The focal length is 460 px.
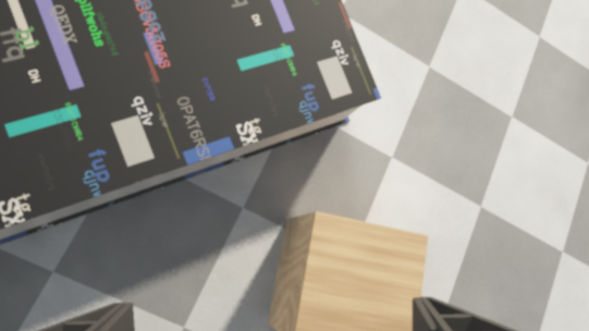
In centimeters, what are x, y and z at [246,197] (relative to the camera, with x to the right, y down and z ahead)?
(-1.7, 1.1, 16.3)

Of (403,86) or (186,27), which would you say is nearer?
(186,27)

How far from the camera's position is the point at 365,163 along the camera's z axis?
0.578ft

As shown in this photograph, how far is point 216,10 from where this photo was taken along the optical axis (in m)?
0.141

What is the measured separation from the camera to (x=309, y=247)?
0.128 metres

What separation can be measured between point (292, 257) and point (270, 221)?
0.022 metres

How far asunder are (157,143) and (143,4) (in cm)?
4.1

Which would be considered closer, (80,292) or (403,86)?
(80,292)

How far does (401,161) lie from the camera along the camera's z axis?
18.0cm

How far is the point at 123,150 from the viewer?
0.127m

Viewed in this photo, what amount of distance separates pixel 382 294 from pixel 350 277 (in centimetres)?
1.1

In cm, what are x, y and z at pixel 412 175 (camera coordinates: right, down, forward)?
(4.7, 0.4, 18.0)

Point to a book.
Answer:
(138, 88)

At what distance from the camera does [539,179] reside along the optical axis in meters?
0.195

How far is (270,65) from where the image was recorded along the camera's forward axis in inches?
5.58

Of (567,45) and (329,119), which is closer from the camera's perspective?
(329,119)

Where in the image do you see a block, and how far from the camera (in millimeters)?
(346,281), 129 millimeters

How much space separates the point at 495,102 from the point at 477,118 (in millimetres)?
12

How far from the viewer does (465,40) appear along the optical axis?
198mm
